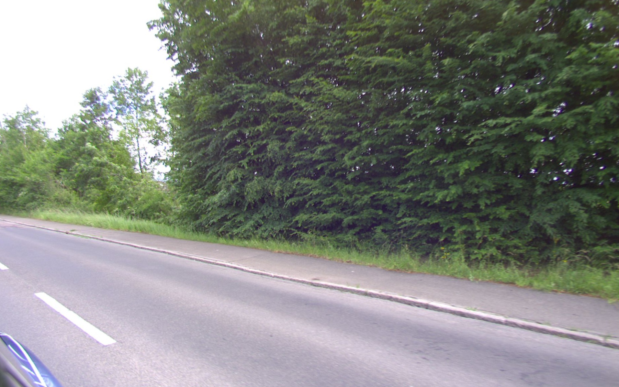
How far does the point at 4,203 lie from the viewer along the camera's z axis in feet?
121

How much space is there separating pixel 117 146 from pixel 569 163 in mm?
26896

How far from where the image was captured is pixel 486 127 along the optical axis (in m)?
7.06

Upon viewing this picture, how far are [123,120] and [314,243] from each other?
21.4m

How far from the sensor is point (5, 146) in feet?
151

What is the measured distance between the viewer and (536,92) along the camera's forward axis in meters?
6.70

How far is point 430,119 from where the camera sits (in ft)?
27.5

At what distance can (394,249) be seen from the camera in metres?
9.72

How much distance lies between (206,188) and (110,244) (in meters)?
4.03

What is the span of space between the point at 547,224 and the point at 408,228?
3.52 meters

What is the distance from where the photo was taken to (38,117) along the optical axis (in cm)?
3945

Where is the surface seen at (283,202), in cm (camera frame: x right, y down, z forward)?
(-95, 31, 1254)

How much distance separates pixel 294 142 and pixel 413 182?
4358 mm

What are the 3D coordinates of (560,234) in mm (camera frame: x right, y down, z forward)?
(5212, 840, 7255)

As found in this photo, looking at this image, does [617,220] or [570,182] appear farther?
[570,182]

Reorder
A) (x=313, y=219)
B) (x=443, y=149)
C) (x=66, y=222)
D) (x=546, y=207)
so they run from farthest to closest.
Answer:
(x=66, y=222)
(x=313, y=219)
(x=443, y=149)
(x=546, y=207)

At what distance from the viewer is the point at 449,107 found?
7899 millimetres

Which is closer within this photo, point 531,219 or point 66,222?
point 531,219

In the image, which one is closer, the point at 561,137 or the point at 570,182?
the point at 561,137

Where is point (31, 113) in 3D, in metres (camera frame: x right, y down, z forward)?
(-31.97, -8.87, 38.62)

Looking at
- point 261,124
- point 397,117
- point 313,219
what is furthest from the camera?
point 261,124

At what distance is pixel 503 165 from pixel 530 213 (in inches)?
46.6

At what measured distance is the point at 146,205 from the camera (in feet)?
68.4
